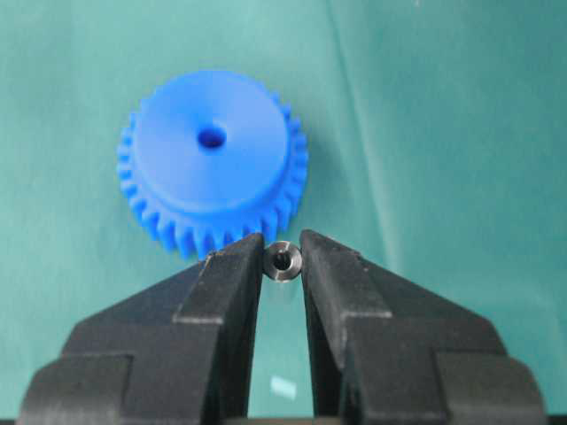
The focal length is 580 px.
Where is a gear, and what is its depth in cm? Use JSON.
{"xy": [213, 157], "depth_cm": 25.3}
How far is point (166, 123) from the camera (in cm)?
25.8
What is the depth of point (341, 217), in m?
0.298
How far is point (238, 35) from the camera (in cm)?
32.7
